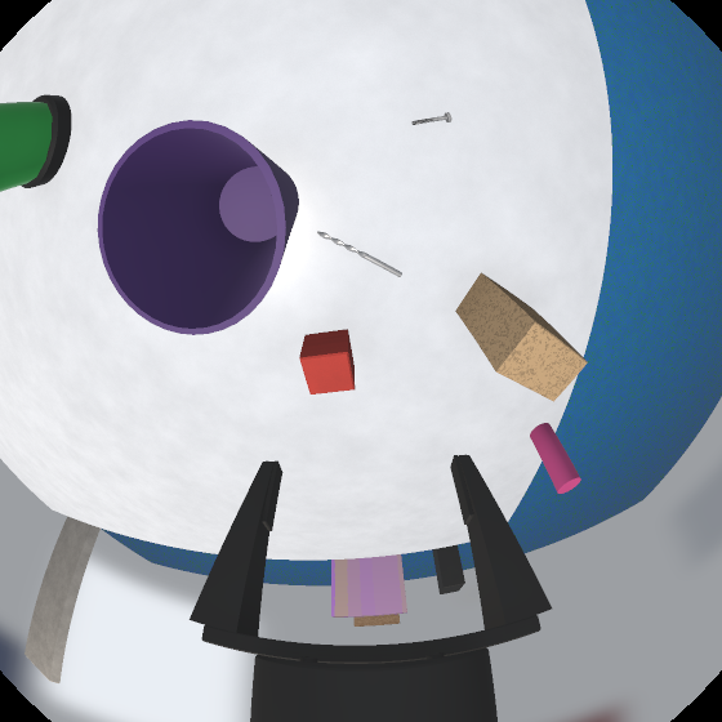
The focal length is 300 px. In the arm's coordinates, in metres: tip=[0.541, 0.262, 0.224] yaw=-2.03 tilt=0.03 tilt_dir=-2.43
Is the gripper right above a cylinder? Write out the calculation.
Cylinder: at (555, 458)
Going straight down, the gripper lands at: (357, 322)
Gap right in the picture ≈ 0.218 m
Gap up in the picture ≈ -0.148 m
Picture right, in the arm's axes = (cos(yaw), sin(yaw)) = (cos(-2.03), sin(-2.03)) = (-0.443, -0.896)
Picture up, in the arm's axes = (-sin(yaw), cos(yaw)) = (0.896, -0.443)
Move = gap right × picture right + gap up × picture up = 0.218 × (-0.443, -0.896) + (-0.148) × (0.896, -0.443) = (-0.229, -0.130) m
Goal = tip + move = (0.541, 0.262) + (-0.229, -0.130) = (0.312, 0.132) m
Distance to move = √((-0.229)² + (-0.130)²) = 0.263 m
Lined up (within 0.02 m)? 0.263 ≥ 0.02, so no
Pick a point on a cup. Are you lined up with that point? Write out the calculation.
Cup: at (195, 226)
Going straight down, the gripper lands at: (357, 322)
Gap right in the picture ≈ -0.096 m
Gap up in the picture ≈ 0.094 m
Picture right, in the arm's axes = (cos(yaw), sin(yaw)) = (cos(-2.03), sin(-2.03)) = (-0.443, -0.896)
Picture up, in the arm's axes = (-sin(yaw), cos(yaw)) = (0.896, -0.443)
Move = gap right × picture right + gap up × picture up = -0.096 × (-0.443, -0.896) + 0.094 × (0.896, -0.443) = (0.127, 0.044) m
Goal = tip + move = (0.541, 0.262) + (0.127, 0.044) = (0.668, 0.306) m
Distance to move = √(0.127² + 0.044²) = 0.134 m
Lined up (within 0.02 m)? 0.134 ≥ 0.02, so no
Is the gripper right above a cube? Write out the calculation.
Cube: at (328, 361)
Going straight down, the gripper lands at: (357, 322)
Gap right in the picture ≈ -0.022 m
Gap up in the picture ≈ -0.011 m
Picture right, in the arm's axes = (cos(yaw), sin(yaw)) = (cos(-2.03), sin(-2.03)) = (-0.443, -0.896)
Picture up, in the arm's axes = (-sin(yaw), cos(yaw)) = (0.896, -0.443)
Move = gap right × picture right + gap up × picture up = -0.022 × (-0.443, -0.896) + (-0.011) × (0.896, -0.443) = (0.000, 0.025) m
Goal = tip + move = (0.541, 0.262) + (0.000, 0.025) = (0.541, 0.287) m
Distance to move = √(0.000² + 0.025²) = 0.025 m
Lined up (within 0.02 m)? 0.025 ≥ 0.02, so no
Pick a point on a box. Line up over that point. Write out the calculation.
Box: at (518, 339)
Going straight down, the gripper lands at: (357, 322)
Gap right in the picture ≈ 0.089 m
Gap up in the picture ≈ 0.030 m (measured parallel to the ground, though from here the point appears below the landing spot)
Picture right, in the arm's axes = (cos(yaw), sin(yaw)) = (cos(-2.03), sin(-2.03)) = (-0.443, -0.896)
Picture up, in the arm's axes = (-sin(yaw), cos(yaw)) = (0.896, -0.443)
Move = gap right × picture right + gap up × picture up = 0.089 × (-0.443, -0.896) + 0.030 × (0.896, -0.443) = (-0.013, -0.093) m
Goal = tip + move = (0.541, 0.262) + (-0.013, -0.093) = (0.528, 0.169) m
Distance to move = √((-0.013)² + (-0.093)²) = 0.094 m
Lined up to begin with (within 0.02 m)? 0.094 ≥ 0.02, so no
